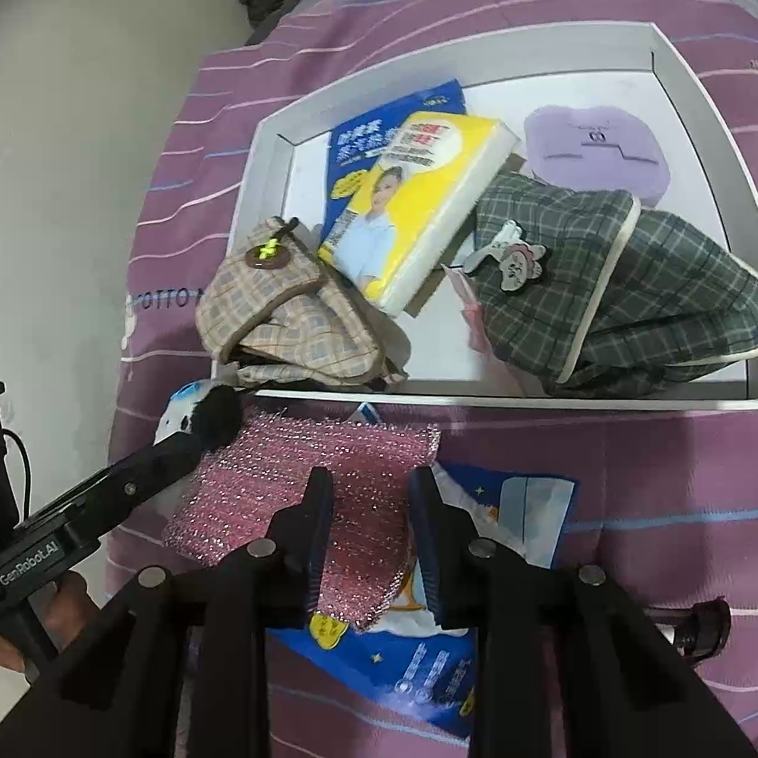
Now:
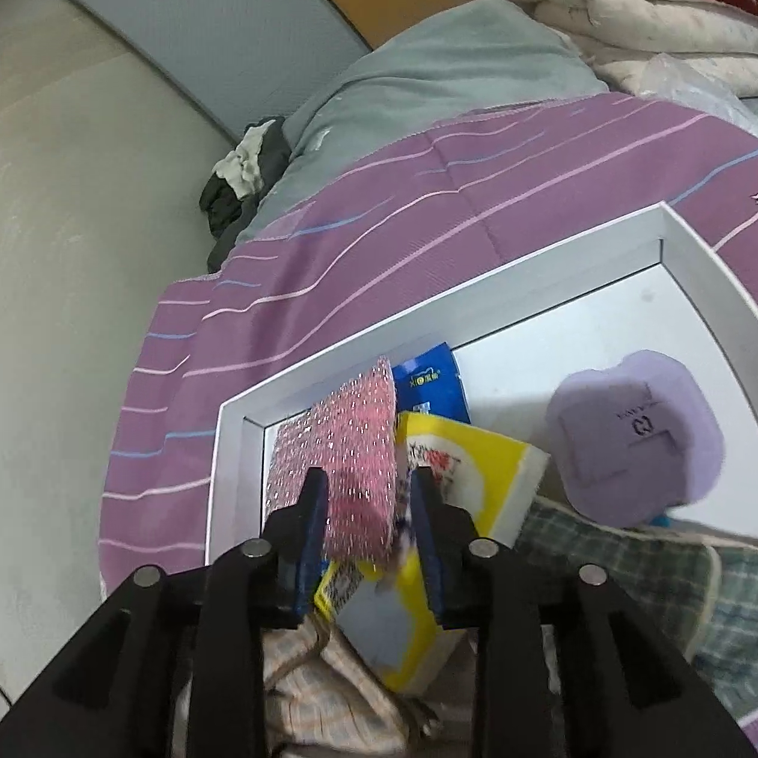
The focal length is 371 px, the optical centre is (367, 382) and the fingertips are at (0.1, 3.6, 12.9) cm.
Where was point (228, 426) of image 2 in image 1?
[264, 138]
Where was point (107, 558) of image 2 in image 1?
[136, 274]
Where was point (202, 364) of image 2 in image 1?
[244, 100]
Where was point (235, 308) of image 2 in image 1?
[279, 57]
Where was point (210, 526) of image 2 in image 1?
[236, 218]
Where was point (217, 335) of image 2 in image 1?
[260, 78]
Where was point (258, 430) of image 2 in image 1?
[288, 147]
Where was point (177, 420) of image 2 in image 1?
[215, 144]
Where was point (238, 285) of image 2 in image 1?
[283, 45]
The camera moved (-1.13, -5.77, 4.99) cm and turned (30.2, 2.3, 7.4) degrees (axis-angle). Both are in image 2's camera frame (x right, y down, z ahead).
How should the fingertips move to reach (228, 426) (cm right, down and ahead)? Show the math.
Match in image 1: (264, 138)
Lens distortion: too large to triangulate
Depth by eye ≈ 21.0 cm
Right of the camera ≈ -8.3 cm
Down from the camera ≈ 2.6 cm
Offset = (right, down, depth) - fingertips = (-8.3, 2.6, 21.0) - (0.1, 3.6, 12.9) = (-8.4, -1.0, 8.1) cm
Between the fingers? no
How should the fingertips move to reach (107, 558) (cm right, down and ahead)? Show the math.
Match in image 1: (136, 274)
Lens distortion: too large to triangulate
Depth by eye ≈ 20.2 cm
Right of the camera ≈ -19.4 cm
Down from the camera ≈ 13.2 cm
Offset = (right, down, depth) - fingertips = (-19.4, 13.2, 20.2) - (0.1, 3.6, 12.9) = (-19.5, 9.6, 7.3) cm
Between the fingers? no
